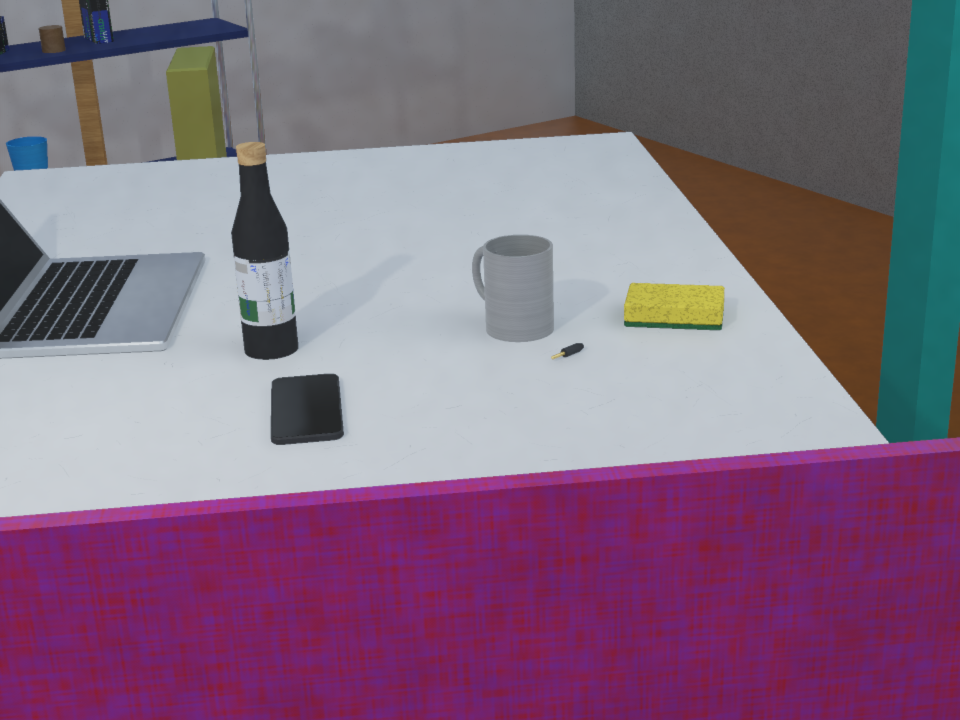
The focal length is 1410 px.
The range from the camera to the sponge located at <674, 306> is 157 centimetres.
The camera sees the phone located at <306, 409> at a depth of 140 centimetres.
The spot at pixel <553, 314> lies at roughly 158 centimetres from the camera.
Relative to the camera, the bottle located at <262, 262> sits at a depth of 149 centimetres.
